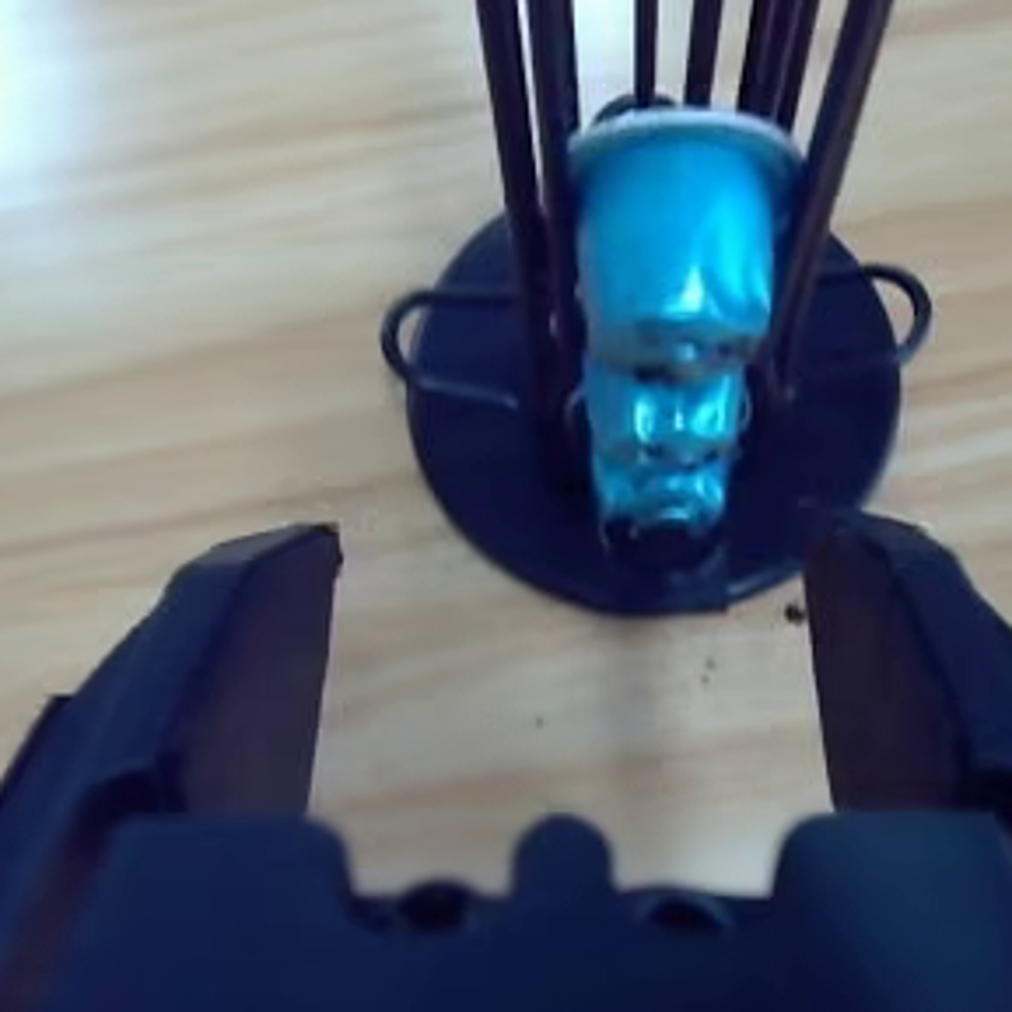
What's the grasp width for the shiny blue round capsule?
Around 0.025 meters
